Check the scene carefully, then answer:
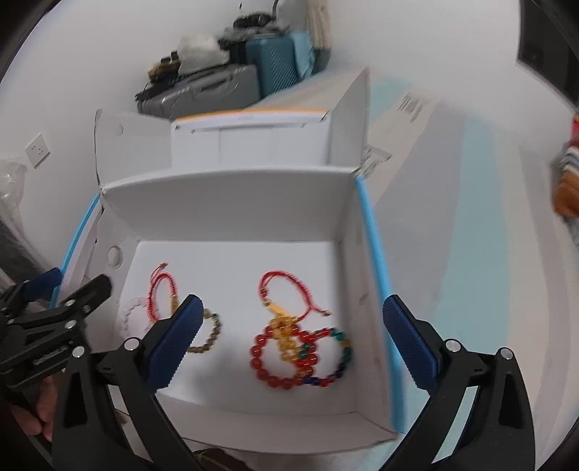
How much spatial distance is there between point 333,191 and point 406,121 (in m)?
0.620

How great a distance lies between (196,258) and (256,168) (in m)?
0.160

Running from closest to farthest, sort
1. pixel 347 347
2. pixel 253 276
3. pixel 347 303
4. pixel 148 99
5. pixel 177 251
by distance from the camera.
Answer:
pixel 347 347
pixel 347 303
pixel 253 276
pixel 177 251
pixel 148 99

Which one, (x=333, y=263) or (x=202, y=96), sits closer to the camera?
(x=333, y=263)

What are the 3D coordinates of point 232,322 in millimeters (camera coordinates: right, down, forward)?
(-74, 100, 238)

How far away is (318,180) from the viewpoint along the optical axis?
8.80 inches

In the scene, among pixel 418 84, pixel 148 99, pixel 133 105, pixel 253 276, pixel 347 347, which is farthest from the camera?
pixel 418 84

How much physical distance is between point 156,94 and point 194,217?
621 mm

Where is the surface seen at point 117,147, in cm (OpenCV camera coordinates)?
(-27.2, -13.5, 23.8)

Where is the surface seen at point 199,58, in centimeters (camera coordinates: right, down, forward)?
(-34.3, -63.2, 54.8)

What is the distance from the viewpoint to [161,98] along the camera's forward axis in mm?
494

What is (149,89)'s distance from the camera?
523 millimetres

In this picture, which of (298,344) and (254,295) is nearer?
(298,344)

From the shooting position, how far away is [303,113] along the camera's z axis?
0.396m

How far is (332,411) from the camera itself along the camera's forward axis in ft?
0.580

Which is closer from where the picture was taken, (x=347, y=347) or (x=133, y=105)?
(x=347, y=347)

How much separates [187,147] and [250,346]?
16.00 inches

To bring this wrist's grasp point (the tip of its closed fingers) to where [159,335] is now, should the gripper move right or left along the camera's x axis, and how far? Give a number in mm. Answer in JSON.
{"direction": "left", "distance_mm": 54}

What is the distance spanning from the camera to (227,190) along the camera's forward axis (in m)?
0.234

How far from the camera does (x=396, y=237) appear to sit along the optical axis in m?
0.317

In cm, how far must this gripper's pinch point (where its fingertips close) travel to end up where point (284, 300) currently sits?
13.3

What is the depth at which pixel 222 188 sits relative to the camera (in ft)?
0.758

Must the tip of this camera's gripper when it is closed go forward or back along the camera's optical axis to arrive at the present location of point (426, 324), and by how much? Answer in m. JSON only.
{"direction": "back", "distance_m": 0.053}

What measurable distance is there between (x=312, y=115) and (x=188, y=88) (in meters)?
0.462

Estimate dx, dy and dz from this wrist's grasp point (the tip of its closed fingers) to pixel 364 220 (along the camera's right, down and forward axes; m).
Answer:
(0.058, -0.051, 0.057)

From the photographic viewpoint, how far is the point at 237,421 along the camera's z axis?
17.3 centimetres

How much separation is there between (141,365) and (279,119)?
441mm
